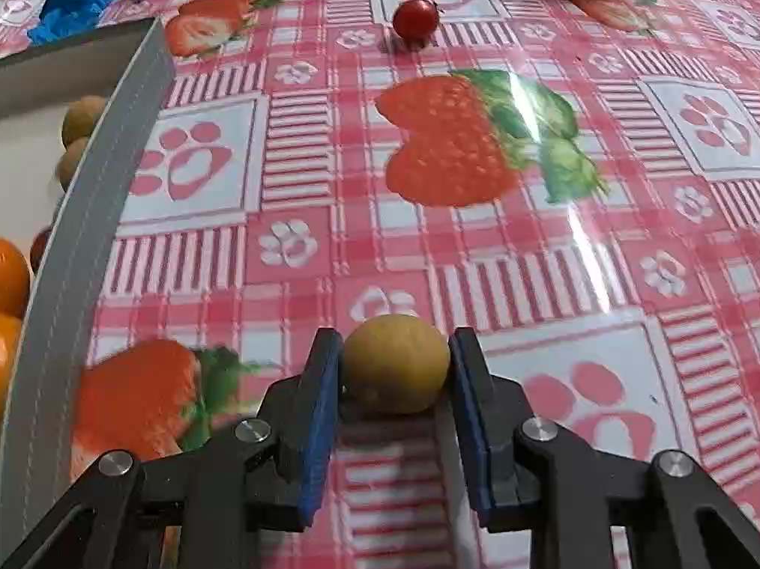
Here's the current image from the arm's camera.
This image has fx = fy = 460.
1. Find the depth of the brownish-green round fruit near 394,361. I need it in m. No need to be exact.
It's 0.10m away.
